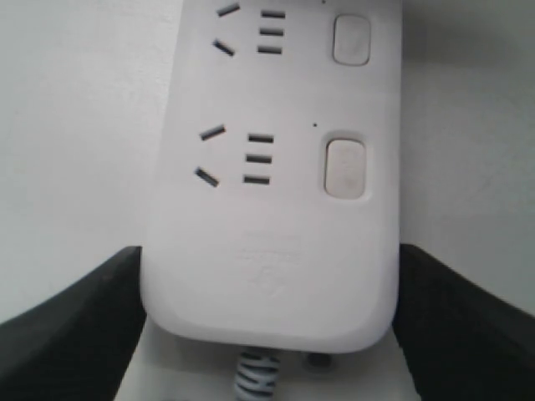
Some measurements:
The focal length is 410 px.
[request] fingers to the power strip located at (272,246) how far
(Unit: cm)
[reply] 1.7 cm.
